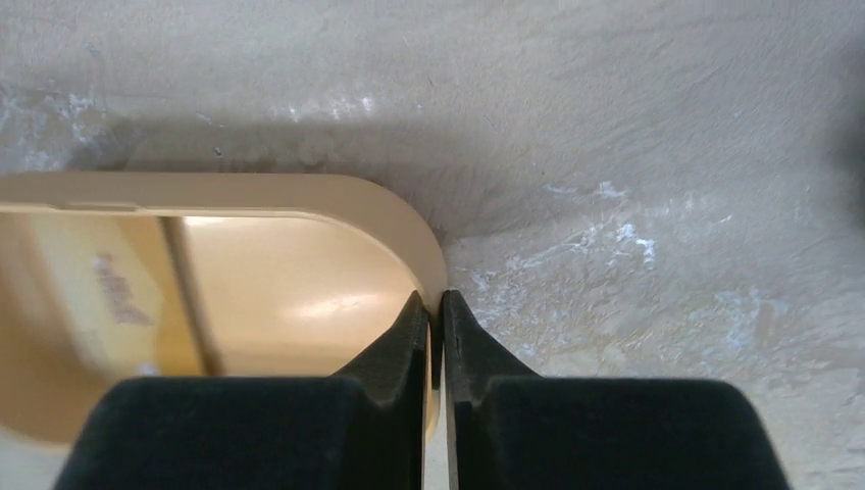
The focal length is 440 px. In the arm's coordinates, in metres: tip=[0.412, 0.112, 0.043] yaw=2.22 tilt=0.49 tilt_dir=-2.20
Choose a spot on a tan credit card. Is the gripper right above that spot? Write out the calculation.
Tan credit card: at (106, 254)
Spot straight below the gripper: (448, 258)
Error right in the image ~ -0.129 m
Error up in the image ~ 0.005 m
Image right, in the arm's axes = (cos(yaw), sin(yaw)) = (cos(2.22), sin(2.22)) = (-0.605, 0.797)
Image up, in the arm's axes = (-sin(yaw), cos(yaw)) = (-0.797, -0.605)
Move = error right * image right + error up * image up = -0.129 * (-0.605, 0.797) + 0.005 * (-0.797, -0.605) = (0.074, -0.106) m
New position = tip + move = (0.412, 0.112) + (0.074, -0.106) = (0.486, 0.006) m
Distance to move = sqrt(0.074**2 + (-0.106)**2) = 0.129 m
Lined up (within 0.02 m)? 0.129 >= 0.02, so no
